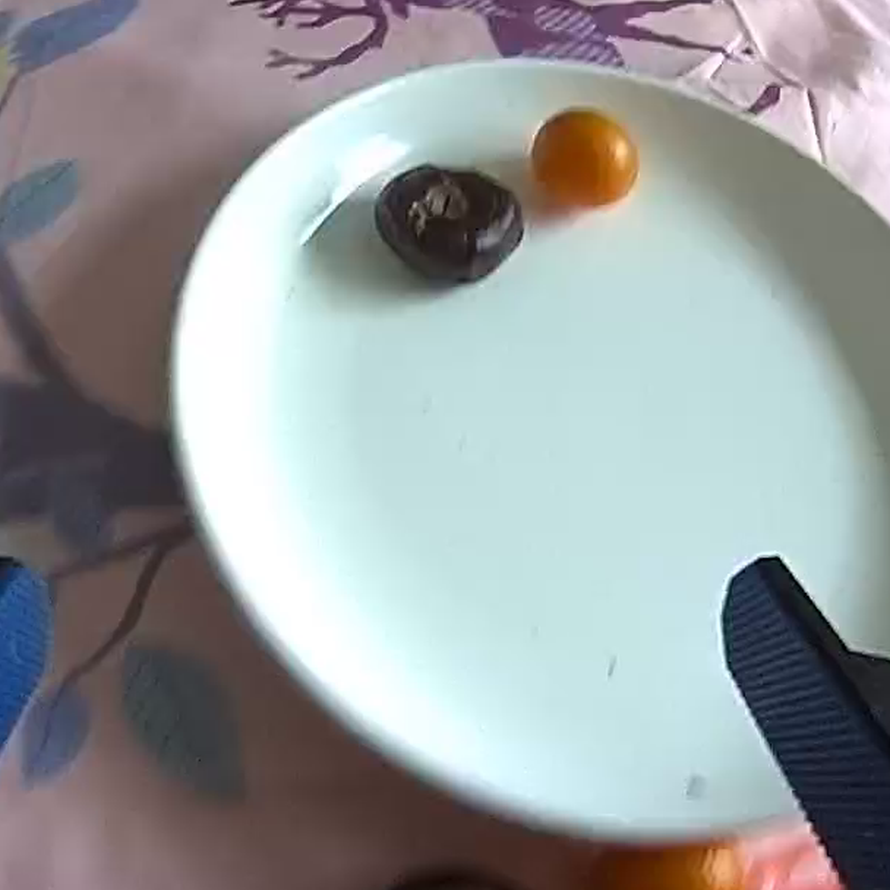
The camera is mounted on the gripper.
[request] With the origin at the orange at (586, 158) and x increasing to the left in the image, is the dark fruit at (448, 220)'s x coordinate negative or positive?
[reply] positive
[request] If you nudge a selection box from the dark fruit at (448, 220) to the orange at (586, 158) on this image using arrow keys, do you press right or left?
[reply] right
